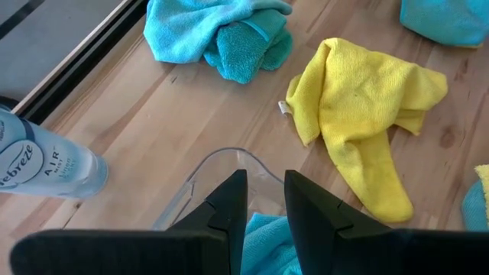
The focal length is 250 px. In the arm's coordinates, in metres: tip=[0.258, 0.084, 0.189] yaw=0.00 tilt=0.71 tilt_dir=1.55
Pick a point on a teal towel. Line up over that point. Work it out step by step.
Teal towel: pixel (263, 244)
Going straight down, the gripper lands at: (252, 214)
Gap right in the picture ≈ 0.009 m
Gap up in the picture ≈ -0.032 m
Picture right, in the arm's axes = (cos(yaw), sin(yaw)) = (cos(0.00), sin(0.00)) = (1.000, 0.000)
Picture up, in the arm's axes = (-sin(yaw), cos(yaw)) = (0.000, 1.000)
Move = gap right × picture right + gap up × picture up = 0.009 × (1.000, 0.000) + (-0.032) × (0.000, 1.000) = (0.009, -0.032) m
Target = tip + move = (0.258, 0.084) + (0.009, -0.032) = (0.267, 0.052) m
Length of the move = √(0.009² + (-0.032)²) = 0.033 m
Lined up before moving (within 0.02 m)? 0.033 ≥ 0.02, so no
